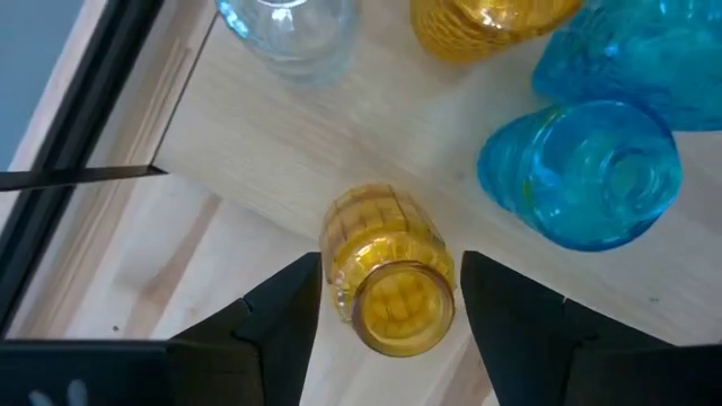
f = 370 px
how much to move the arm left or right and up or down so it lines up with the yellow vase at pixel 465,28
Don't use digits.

right: three centimetres, up: seven centimetres

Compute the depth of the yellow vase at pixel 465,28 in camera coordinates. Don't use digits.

sixteen centimetres

